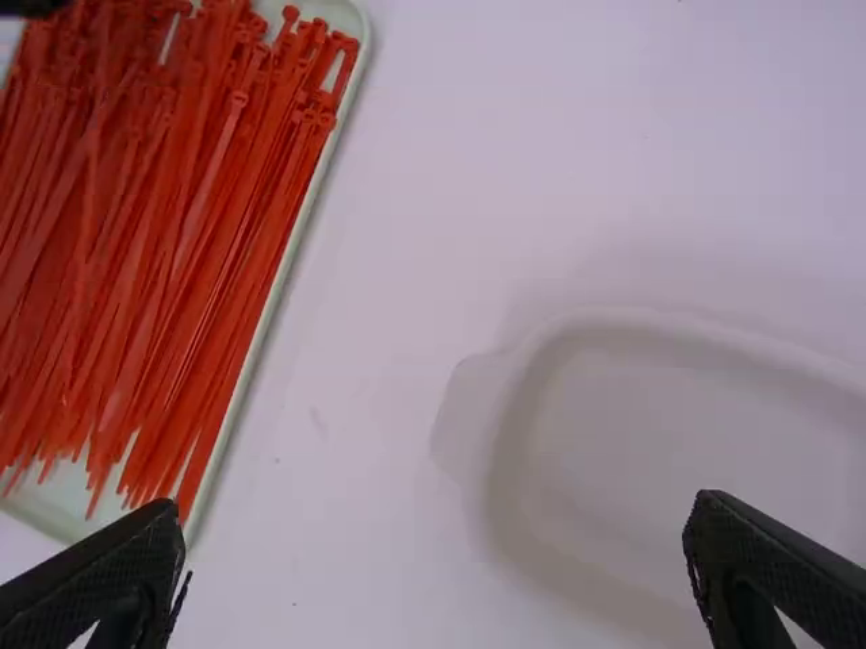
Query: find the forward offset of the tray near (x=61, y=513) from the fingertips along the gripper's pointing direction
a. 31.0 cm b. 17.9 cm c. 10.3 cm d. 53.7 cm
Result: b
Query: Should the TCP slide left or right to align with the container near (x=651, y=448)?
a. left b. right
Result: b
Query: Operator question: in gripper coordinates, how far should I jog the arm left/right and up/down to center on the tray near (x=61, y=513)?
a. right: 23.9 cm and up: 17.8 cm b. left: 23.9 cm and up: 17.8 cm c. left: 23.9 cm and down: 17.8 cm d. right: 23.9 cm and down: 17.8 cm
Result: c
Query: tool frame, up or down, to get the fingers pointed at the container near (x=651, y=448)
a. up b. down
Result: b
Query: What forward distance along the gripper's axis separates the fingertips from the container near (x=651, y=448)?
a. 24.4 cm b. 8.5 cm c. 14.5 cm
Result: c
